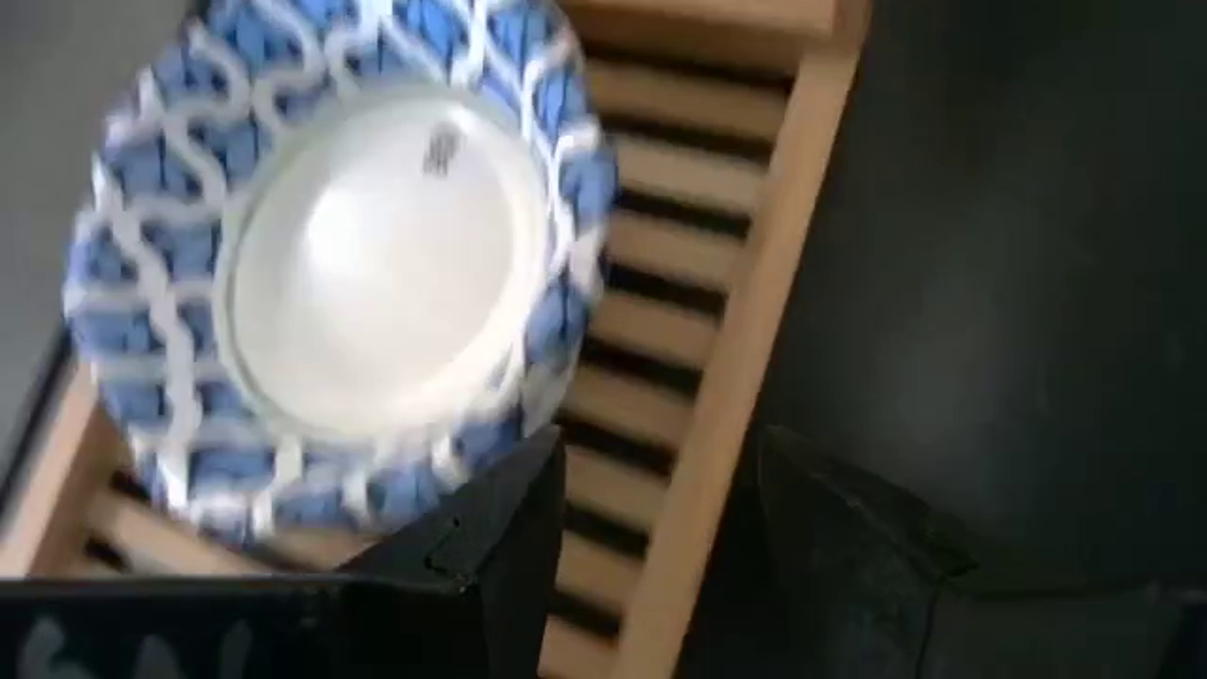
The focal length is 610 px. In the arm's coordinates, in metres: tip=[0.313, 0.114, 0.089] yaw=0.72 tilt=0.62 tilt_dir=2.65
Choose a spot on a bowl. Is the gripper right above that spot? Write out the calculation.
Bowl: at (349, 246)
Spot straight below the gripper: (705, 466)
Error right in the image ~ -0.113 m
Error up in the image ~ 0.073 m
Image right, in the arm's axes = (cos(yaw), sin(yaw)) = (cos(0.72), sin(0.72)) = (0.752, 0.659)
Image up, in the arm's axes = (-sin(yaw), cos(yaw)) = (-0.659, 0.752)
Move = error right * image right + error up * image up = -0.113 * (0.752, 0.659) + 0.073 * (-0.659, 0.752) = (-0.133, -0.020) m
Goal = tip + move = (0.313, 0.114) + (-0.133, -0.020) = (0.180, 0.094) m
Length of the move = sqrt((-0.133)**2 + (-0.020)**2) = 0.134 m
Lined up (within 0.02 m)? 0.134 >= 0.02, so no
